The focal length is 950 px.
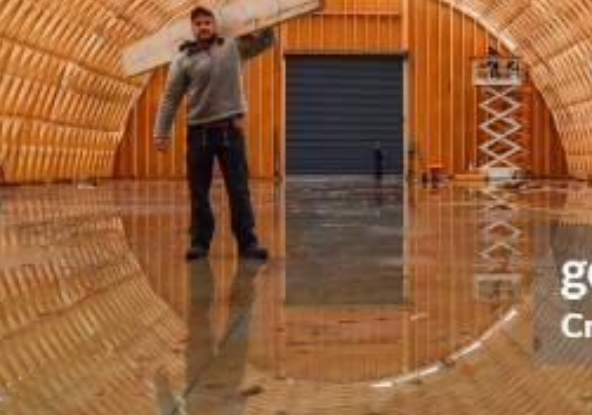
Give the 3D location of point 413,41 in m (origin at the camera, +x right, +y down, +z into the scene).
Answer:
(9.54, -13.46, 75.41)

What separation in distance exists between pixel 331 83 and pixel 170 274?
66647 millimetres

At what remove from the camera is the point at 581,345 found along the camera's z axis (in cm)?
567

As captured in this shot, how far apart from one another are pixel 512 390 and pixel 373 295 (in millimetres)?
3346

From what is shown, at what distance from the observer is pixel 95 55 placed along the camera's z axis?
227 feet

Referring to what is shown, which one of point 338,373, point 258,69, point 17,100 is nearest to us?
point 338,373

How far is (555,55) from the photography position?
2722 inches

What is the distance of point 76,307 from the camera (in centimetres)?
729

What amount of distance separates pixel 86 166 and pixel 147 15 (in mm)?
12662

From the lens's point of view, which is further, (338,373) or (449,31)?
(449,31)

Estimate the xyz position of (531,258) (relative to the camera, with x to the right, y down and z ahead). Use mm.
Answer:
(2695, 582, 10679)

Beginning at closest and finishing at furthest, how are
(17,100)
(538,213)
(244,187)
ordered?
(244,187) → (538,213) → (17,100)

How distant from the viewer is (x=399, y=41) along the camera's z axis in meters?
75.2

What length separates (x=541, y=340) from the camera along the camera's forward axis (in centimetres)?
564

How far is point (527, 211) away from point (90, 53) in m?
51.6

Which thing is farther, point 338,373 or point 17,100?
point 17,100

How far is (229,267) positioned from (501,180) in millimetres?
53886

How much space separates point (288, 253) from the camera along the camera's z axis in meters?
11.7

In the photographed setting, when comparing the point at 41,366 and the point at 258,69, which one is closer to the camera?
the point at 41,366

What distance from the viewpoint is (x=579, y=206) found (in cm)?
2376

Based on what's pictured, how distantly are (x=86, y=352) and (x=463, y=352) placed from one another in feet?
6.92

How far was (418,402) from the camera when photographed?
428 centimetres

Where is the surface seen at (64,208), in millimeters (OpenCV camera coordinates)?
(-6076, -18, 26138)
